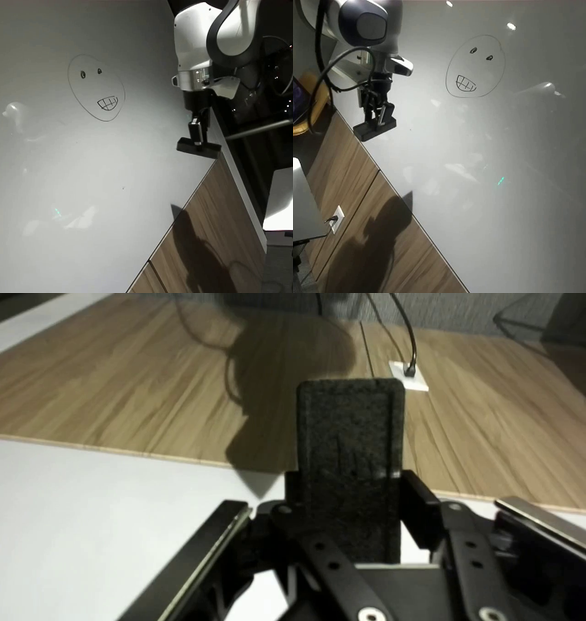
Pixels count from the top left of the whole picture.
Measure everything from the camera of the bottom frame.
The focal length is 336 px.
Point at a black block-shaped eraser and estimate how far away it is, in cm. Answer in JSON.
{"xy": [351, 425], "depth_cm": 16.5}
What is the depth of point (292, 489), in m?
0.141
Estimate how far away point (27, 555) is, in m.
0.419
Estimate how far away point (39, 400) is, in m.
0.666
